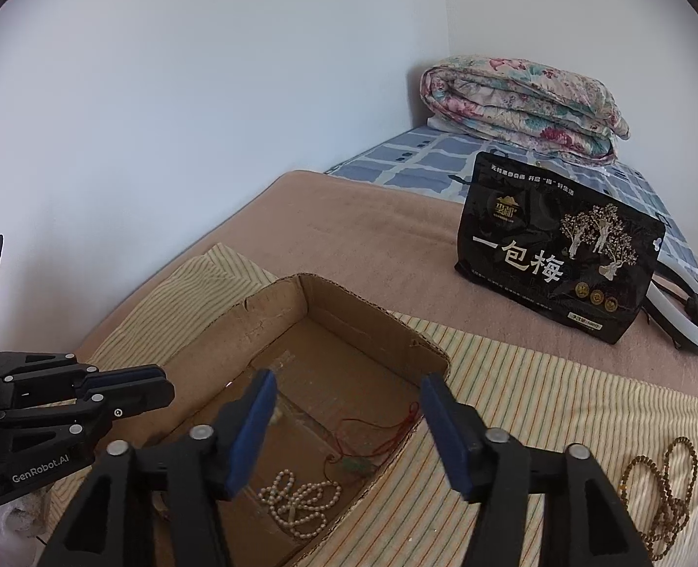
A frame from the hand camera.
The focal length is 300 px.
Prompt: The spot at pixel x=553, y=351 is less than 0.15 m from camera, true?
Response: No

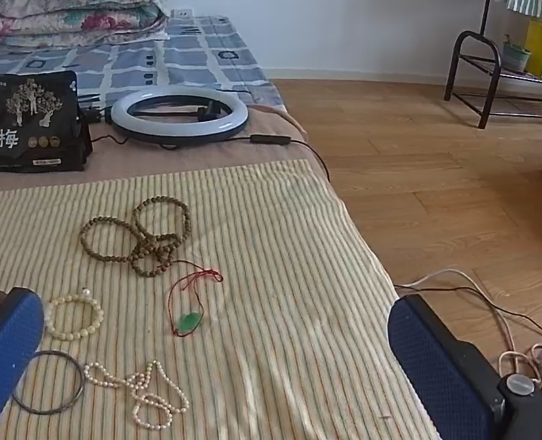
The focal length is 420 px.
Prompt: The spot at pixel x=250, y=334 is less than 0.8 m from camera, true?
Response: Yes

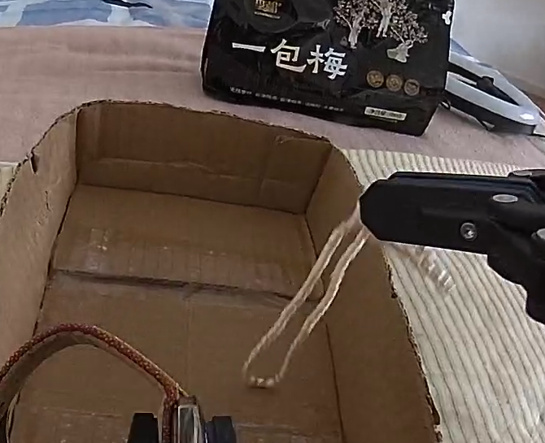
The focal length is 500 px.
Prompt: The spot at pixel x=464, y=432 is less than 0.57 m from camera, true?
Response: Yes

